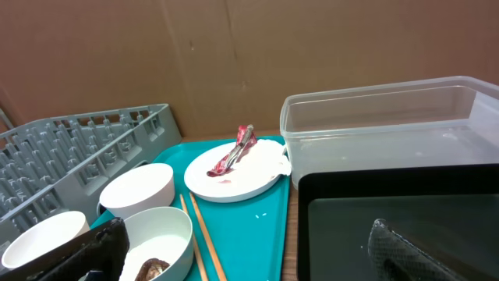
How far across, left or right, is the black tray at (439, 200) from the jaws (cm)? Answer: right 25.0
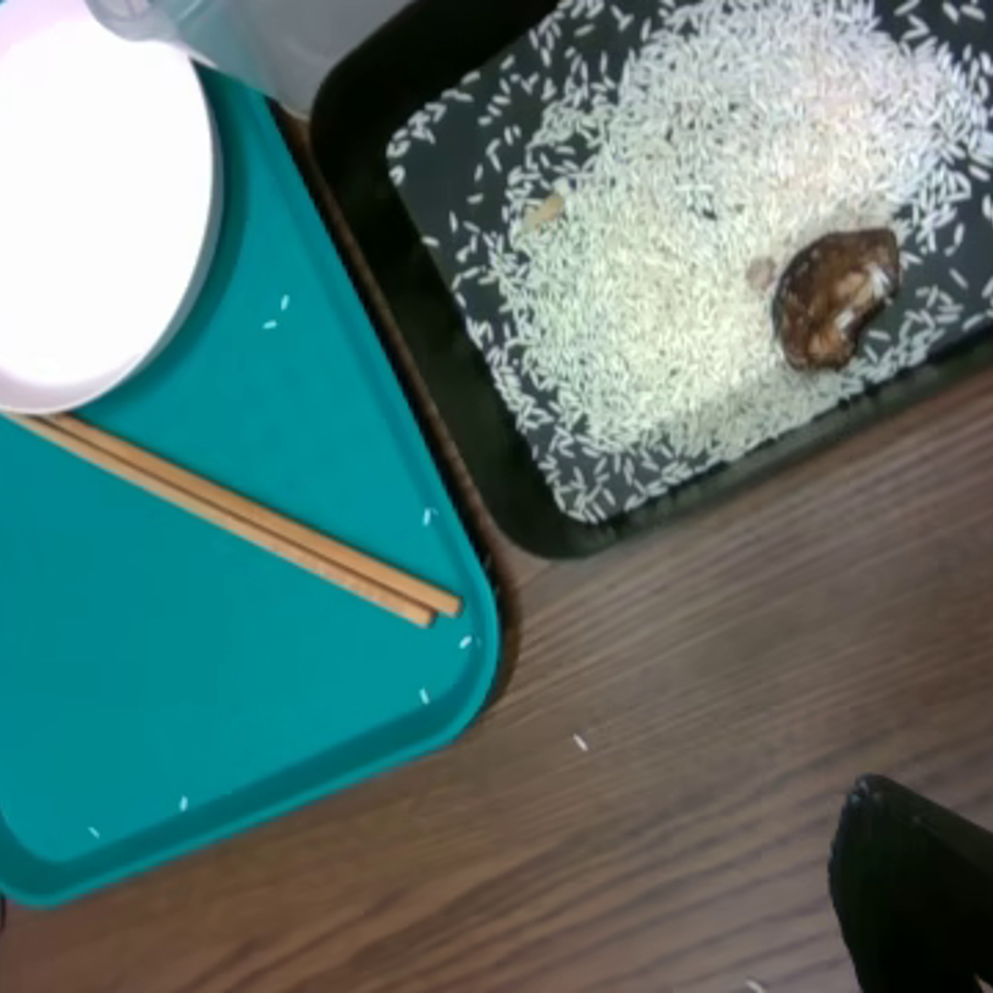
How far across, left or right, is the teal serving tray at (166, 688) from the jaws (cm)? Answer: left 10.4
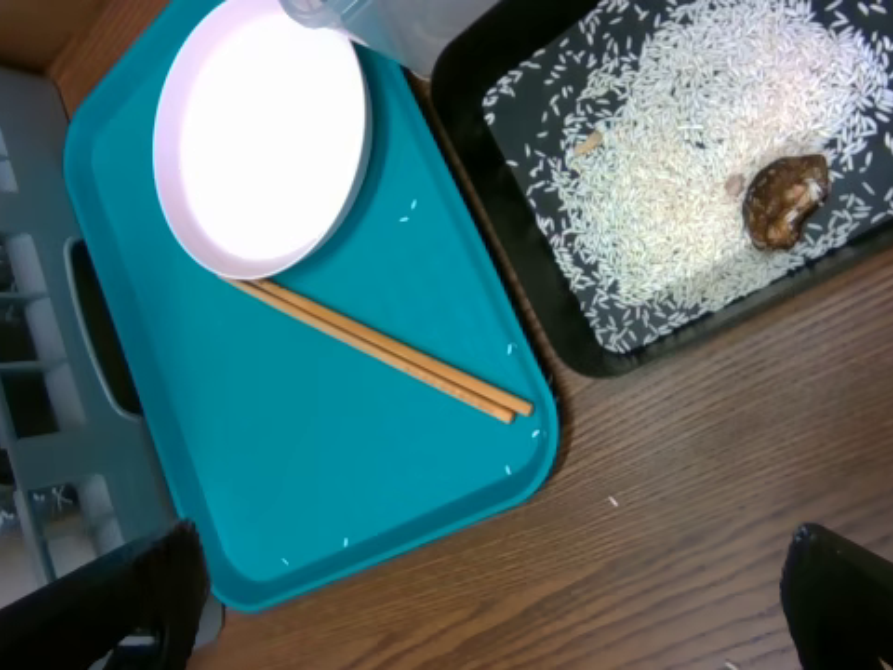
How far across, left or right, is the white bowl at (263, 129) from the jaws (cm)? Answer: left 15.7
